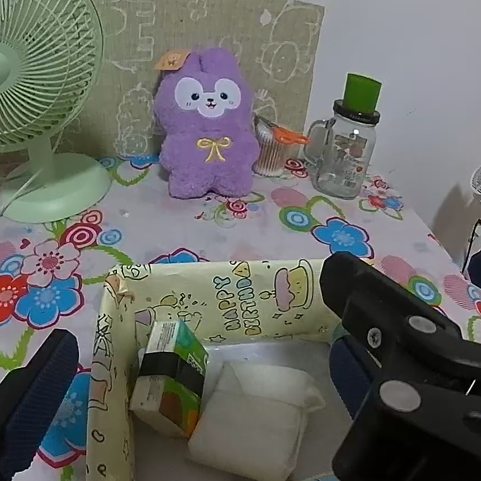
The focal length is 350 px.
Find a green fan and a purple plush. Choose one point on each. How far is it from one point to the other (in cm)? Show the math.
Green fan: at (6, 46), depth ≈ 24.1 cm
Purple plush: at (202, 104), depth ≈ 43.0 cm
Offset in the image plane ≈ 17.9 cm
Depth offset = 43.0 - 24.1 = 18.9 cm
Total distance = √(offset in the image plane² + depth offset²) = √(17.9² + 18.9²) = 26.0 cm
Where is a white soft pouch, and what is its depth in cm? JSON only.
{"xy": [252, 422], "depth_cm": 20.1}
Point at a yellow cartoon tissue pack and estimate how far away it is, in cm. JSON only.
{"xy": [164, 400], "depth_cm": 19.0}
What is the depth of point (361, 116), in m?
0.418
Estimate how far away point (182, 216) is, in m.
0.436
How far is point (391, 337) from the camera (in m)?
0.066
